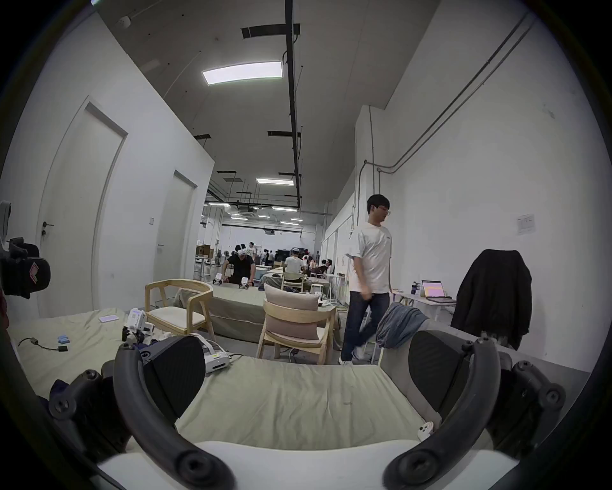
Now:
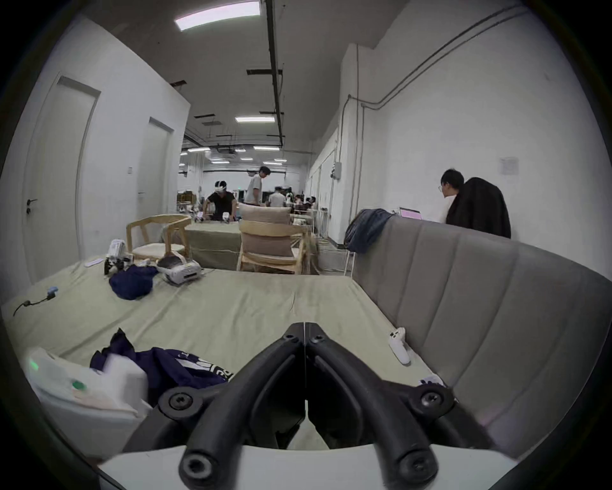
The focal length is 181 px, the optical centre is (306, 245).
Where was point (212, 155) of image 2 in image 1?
[232, 210]
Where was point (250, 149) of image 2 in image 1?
[268, 208]
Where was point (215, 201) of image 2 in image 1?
[234, 263]
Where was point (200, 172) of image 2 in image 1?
[219, 225]
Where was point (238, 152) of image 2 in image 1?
[257, 209]
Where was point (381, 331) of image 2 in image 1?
[412, 426]
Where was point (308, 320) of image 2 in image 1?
[344, 422]
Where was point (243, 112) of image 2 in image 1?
[263, 173]
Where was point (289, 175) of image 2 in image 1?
[304, 234]
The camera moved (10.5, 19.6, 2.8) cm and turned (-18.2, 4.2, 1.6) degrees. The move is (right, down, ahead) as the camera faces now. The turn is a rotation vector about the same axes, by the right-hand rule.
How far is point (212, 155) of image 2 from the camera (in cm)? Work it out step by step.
Match in image 1: (232, 210)
Lens distortion: too large to triangulate
Depth ≈ 699.7 cm
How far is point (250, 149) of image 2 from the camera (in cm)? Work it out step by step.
Match in image 1: (268, 208)
Lens distortion: too large to triangulate
Depth ≈ 713.4 cm
